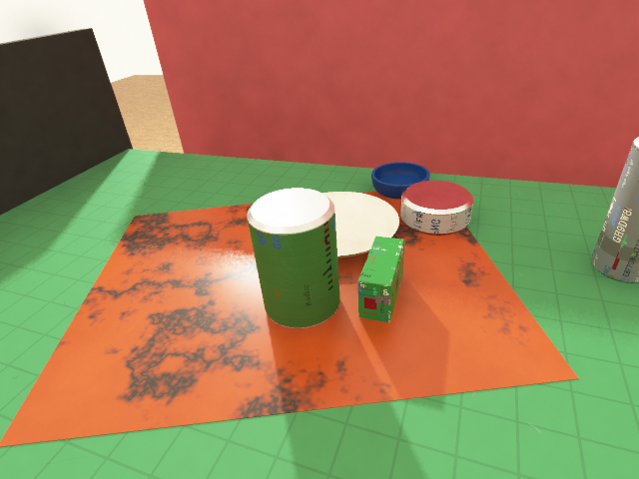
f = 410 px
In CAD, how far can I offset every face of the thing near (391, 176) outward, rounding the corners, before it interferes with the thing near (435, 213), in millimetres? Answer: 13 millimeters
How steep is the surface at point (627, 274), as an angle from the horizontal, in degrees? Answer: 90 deg
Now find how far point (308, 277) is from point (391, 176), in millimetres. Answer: 328 millimeters
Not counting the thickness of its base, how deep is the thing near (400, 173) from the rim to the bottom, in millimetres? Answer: 17 millimeters
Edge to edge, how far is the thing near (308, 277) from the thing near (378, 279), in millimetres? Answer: 21 millimeters
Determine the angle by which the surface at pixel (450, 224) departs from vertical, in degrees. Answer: 0 deg
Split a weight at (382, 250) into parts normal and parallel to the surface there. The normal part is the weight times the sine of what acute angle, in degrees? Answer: 90 deg
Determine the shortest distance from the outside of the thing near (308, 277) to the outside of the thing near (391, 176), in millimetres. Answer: 194 millimeters
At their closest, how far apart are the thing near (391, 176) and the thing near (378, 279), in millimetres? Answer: 158 millimeters
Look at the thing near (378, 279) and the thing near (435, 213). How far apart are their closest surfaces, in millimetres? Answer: 80 millimeters
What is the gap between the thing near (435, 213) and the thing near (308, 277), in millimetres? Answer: 139 millimeters
